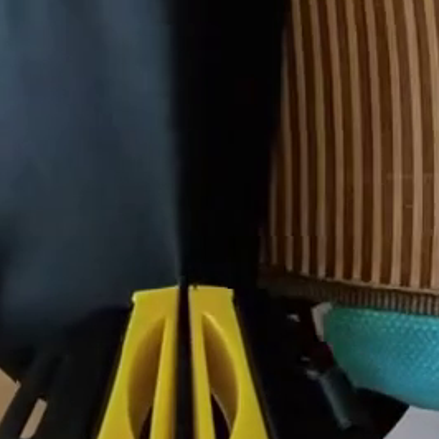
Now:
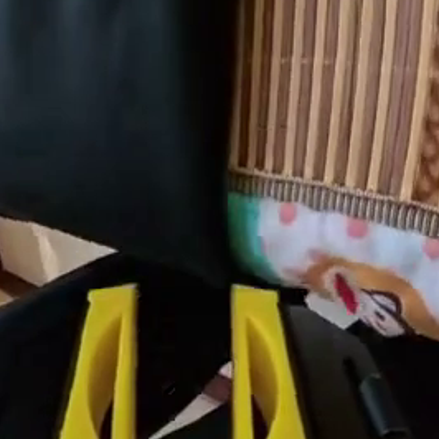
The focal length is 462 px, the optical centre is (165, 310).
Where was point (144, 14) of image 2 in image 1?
moved
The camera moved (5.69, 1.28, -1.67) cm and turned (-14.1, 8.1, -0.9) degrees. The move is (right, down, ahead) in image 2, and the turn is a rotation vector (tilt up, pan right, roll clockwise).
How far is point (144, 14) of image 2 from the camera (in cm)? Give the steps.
Same point in image 1: it moved, so can't triangulate
Depth ≈ 15.9 cm
